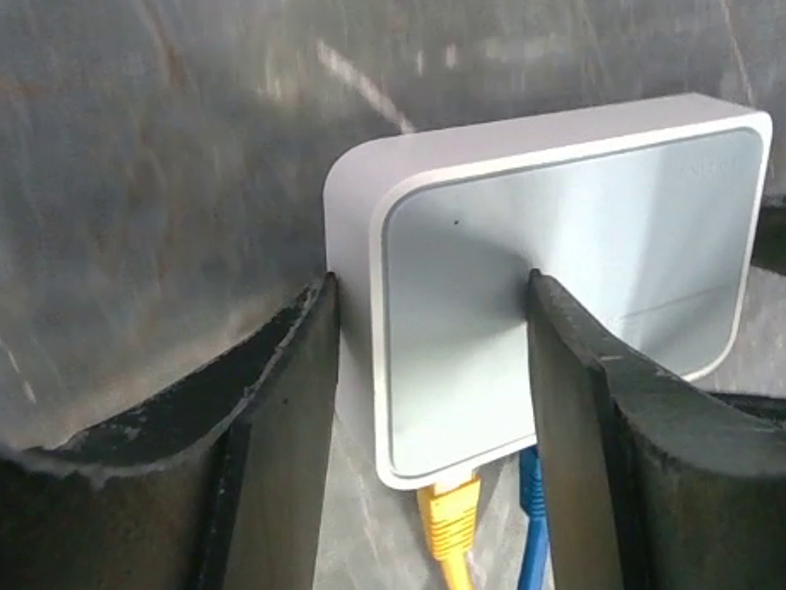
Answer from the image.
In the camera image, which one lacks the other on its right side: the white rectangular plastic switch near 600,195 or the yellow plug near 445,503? the white rectangular plastic switch
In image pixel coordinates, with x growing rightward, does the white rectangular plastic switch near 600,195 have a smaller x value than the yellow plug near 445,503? no
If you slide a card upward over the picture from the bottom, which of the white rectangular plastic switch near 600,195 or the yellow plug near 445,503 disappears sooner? the yellow plug
